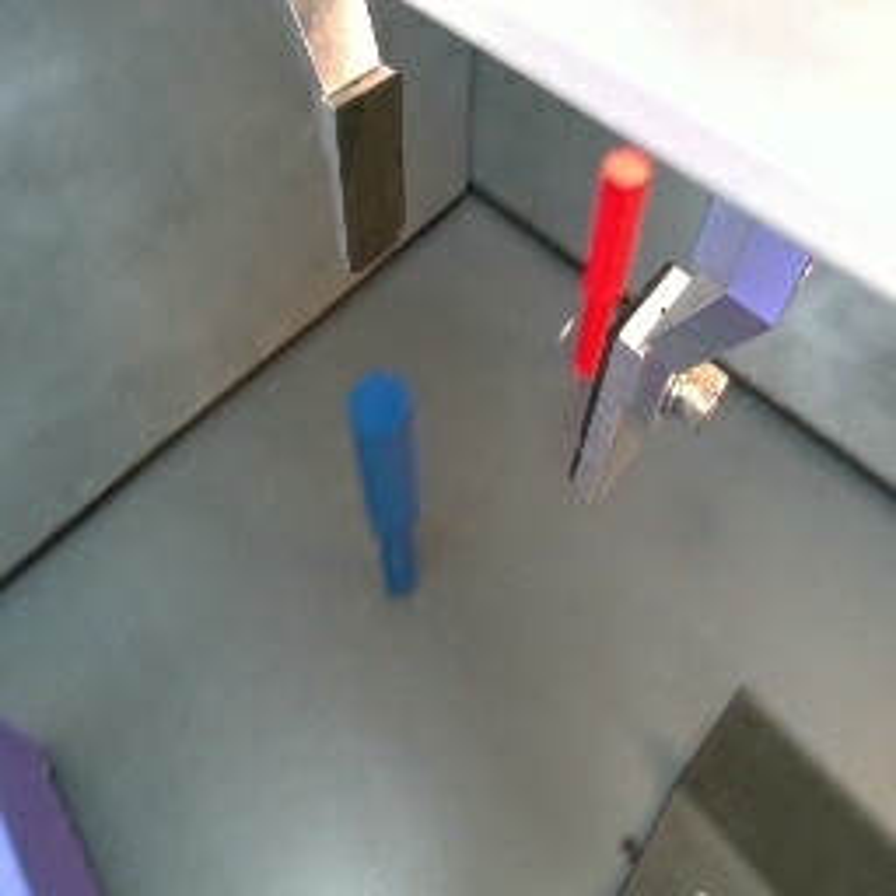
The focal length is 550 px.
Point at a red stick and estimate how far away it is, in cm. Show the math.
Position in the image: (628, 173)
Opposite edges: (589, 259), (627, 265)
Span in the image = √((627 − 589)² + (265 − 259)²) = 38 px
True span ≈ 1.9 cm
Distance from the camera = focal length × true span / span in the image = 550 × 1.9 / 38 = 27.5 cm
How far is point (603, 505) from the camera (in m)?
0.290
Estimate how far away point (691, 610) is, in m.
0.262
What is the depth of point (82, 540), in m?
0.285
